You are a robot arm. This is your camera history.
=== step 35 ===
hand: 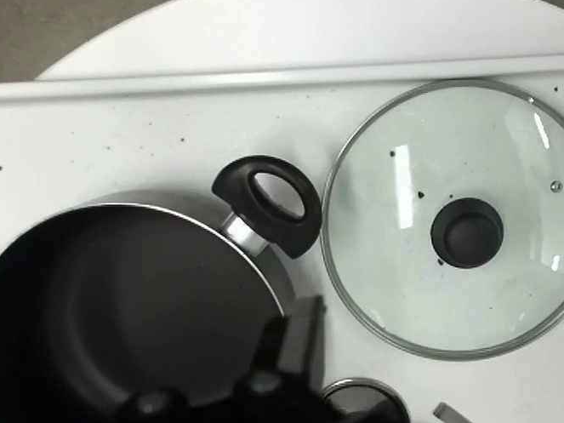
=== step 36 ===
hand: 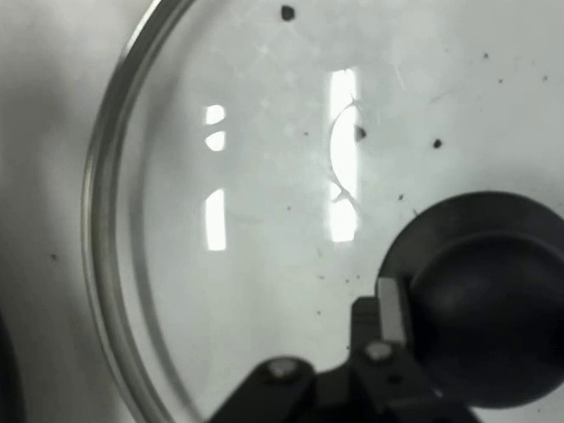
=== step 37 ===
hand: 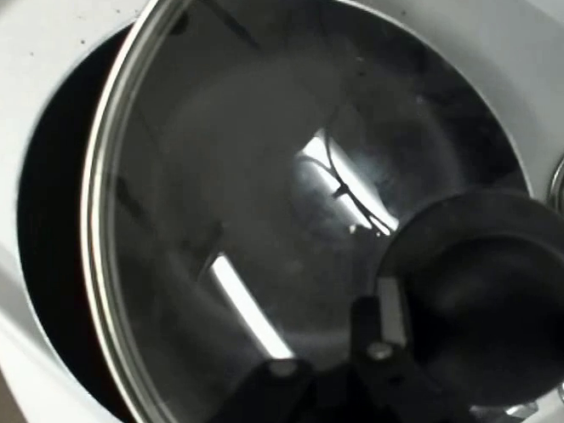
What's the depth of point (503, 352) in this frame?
about 14.6 cm
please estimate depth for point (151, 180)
about 22.6 cm
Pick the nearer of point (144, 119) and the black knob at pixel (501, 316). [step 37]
the black knob at pixel (501, 316)
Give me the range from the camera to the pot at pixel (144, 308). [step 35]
about 59.8 cm
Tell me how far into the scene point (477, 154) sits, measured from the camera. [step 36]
about 20.3 cm
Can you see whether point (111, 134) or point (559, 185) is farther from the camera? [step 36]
point (111, 134)
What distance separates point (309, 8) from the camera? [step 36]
about 20.9 cm
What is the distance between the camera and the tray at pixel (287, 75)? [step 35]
about 52.2 cm
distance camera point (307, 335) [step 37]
about 22.5 cm
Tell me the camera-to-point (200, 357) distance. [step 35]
about 59.3 cm
